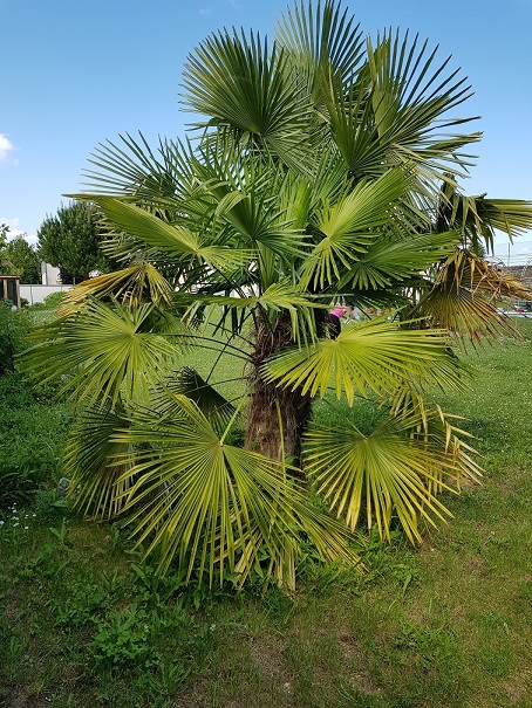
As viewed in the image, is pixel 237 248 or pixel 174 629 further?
pixel 237 248

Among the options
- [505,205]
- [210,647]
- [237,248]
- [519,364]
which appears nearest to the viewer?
[210,647]

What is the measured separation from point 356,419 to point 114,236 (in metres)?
3.06

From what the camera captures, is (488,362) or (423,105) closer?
(423,105)

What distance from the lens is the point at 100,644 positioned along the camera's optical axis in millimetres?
2281

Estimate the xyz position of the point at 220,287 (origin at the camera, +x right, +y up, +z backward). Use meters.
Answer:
(-0.28, 0.41, -3.45)

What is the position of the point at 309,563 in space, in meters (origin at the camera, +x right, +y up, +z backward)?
(0.23, -1.09, -2.92)

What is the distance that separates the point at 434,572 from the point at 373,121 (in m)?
2.70

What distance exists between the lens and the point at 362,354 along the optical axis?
8.44 ft

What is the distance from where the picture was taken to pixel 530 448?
16.7 ft

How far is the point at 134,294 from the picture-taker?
3488mm

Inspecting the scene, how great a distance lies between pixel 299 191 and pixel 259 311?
71cm

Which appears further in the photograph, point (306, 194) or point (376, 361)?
point (306, 194)

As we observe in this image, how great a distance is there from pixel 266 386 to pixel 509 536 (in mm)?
1759

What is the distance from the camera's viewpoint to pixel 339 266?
11.3ft

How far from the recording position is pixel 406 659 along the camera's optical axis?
2.37 m

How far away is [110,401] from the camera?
320 cm

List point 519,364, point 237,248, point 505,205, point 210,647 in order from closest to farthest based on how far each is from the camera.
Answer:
point 210,647 < point 237,248 < point 505,205 < point 519,364

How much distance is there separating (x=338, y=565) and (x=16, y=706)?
156cm

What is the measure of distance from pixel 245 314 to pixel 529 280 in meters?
17.6

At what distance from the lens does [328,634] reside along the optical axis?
2531 millimetres

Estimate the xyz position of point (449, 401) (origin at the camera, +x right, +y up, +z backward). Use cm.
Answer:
(230, -60, -704)

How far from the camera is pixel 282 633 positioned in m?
2.53
